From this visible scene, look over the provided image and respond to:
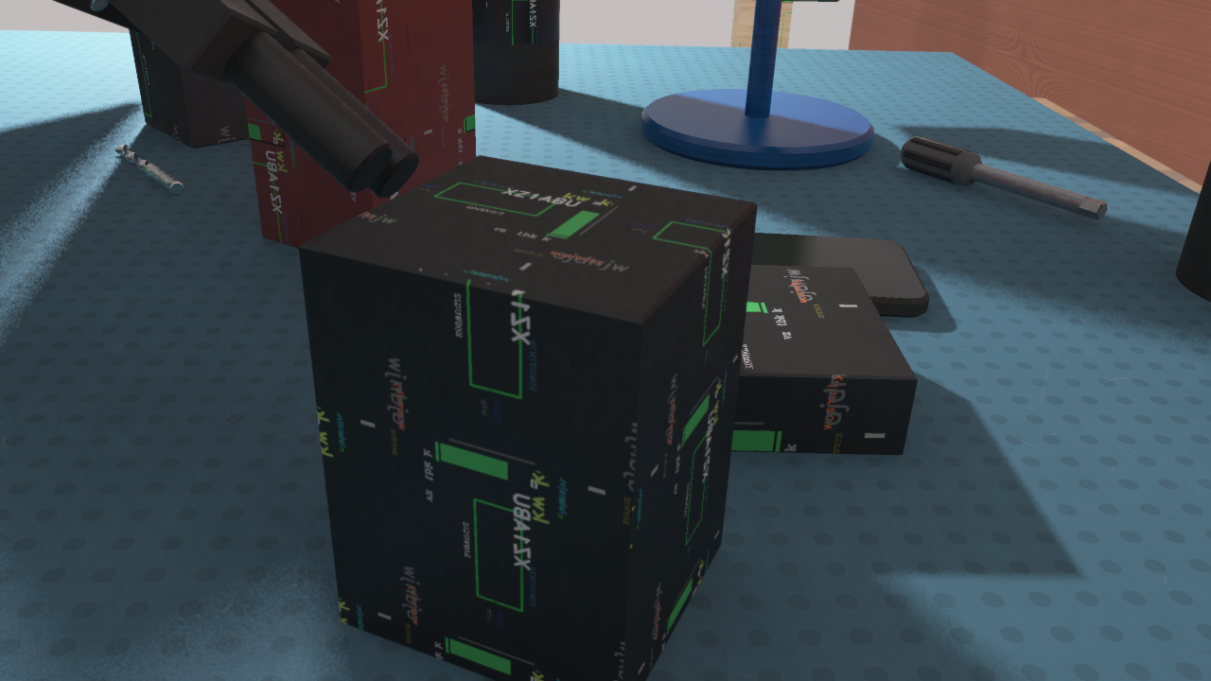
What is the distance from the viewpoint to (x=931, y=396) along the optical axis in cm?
35.2

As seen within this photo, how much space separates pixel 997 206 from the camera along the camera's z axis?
1.754 feet

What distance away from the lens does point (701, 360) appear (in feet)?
0.704

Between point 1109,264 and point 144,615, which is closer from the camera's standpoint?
point 144,615

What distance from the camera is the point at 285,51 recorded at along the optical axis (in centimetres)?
24.0

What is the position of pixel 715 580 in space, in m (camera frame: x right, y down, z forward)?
(0.029, 0.062, 0.263)

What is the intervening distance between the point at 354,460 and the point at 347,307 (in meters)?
0.037

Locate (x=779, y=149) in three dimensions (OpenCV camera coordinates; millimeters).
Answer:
(98, -108, 571)

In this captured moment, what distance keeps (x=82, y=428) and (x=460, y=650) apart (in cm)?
16.3

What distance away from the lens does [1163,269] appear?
464 mm

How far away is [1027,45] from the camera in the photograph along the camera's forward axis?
12.918 feet

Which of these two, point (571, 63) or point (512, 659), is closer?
point (512, 659)

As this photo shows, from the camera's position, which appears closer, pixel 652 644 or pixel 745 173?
pixel 652 644

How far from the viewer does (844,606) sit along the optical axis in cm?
25.5

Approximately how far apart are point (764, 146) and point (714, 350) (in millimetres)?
372

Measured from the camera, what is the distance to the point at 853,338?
0.327m

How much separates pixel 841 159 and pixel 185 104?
0.373 metres
